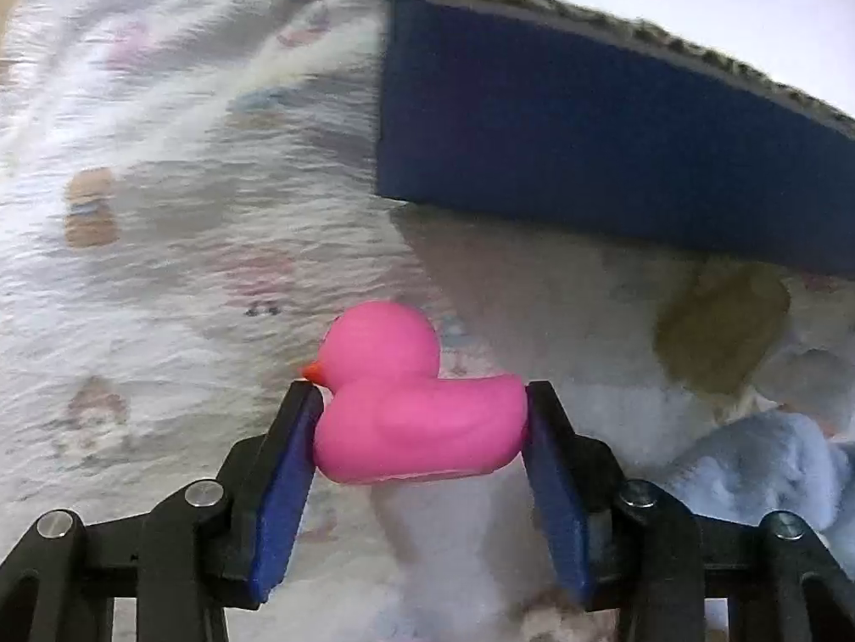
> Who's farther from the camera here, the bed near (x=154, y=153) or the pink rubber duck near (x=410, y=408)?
the bed
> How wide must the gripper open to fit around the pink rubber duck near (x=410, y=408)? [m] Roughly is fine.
0.04 m
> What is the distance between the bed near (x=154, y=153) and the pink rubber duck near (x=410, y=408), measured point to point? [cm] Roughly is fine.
10 cm
